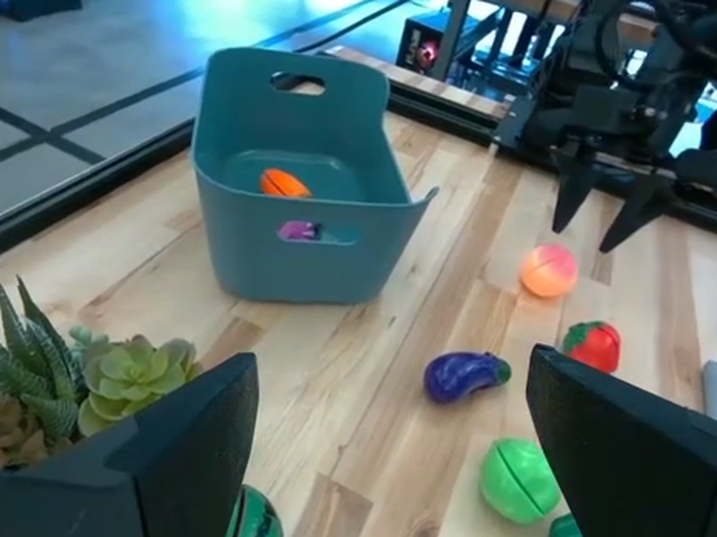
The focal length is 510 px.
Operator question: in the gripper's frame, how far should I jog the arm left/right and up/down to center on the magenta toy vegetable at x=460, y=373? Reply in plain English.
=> The alignment correction needed for the magenta toy vegetable at x=460, y=373 in the gripper frame is 76 mm right and 134 mm down.
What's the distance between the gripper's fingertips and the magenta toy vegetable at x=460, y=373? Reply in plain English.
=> The Euclidean distance from the gripper fingertips to the magenta toy vegetable at x=460, y=373 is 279 mm.
